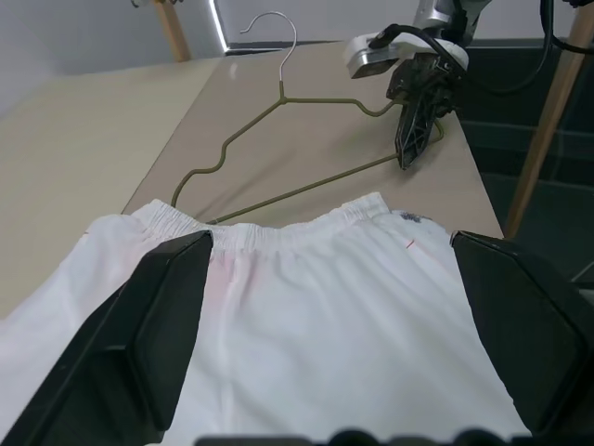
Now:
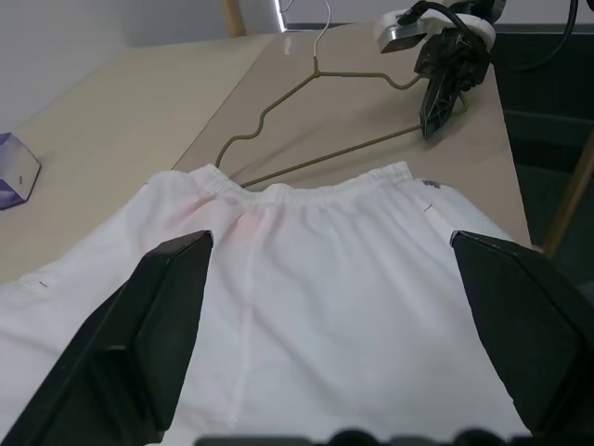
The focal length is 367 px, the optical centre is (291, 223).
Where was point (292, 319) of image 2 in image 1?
[279, 390]
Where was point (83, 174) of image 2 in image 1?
[12, 224]
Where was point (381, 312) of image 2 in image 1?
[380, 371]
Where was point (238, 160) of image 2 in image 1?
[196, 198]
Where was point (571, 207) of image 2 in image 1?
[522, 212]
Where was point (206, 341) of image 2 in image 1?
[179, 431]
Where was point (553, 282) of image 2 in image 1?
on the gripper
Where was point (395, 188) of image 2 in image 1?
[374, 222]
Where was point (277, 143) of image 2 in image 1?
[237, 176]
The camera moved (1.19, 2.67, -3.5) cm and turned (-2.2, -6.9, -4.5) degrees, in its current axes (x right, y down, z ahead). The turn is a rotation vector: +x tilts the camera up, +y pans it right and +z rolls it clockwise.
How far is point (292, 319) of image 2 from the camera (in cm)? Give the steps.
Match in image 1: (279, 390)
Lens distortion: small
Without the rotation = (279, 390) rotated by (2.2, 6.9, 4.5) degrees = (311, 374)
Shift in y = 374 - 319 = 55 px
Pixels from centre = 374 - 223 = 151 px
Depth = (focal length × move down - pixels from centre × move ahead) / shift = (367 × 2.67 - 151 × (-3.5)) / 55 = (979.89 - (-528.5)) / 55 = 1508.39 / 55 = 27.4 cm
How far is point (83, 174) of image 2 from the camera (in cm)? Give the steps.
Match in image 1: (12, 224)
Lens distortion: small
Without the rotation = (12, 224) rotated by (2.2, 6.9, 4.5) degrees = (77, 192)
Shift in y = 192 - 174 = 18 px
Pixels from centre = 192 - 223 = -31 px
Depth = (focal length × move down - pixels from centre × move ahead) / shift = (367 × 2.67 - (-31) × (-3.5)) / 18 = (979.89 - 108.5) / 18 = 871.39 / 18 = 48.4 cm
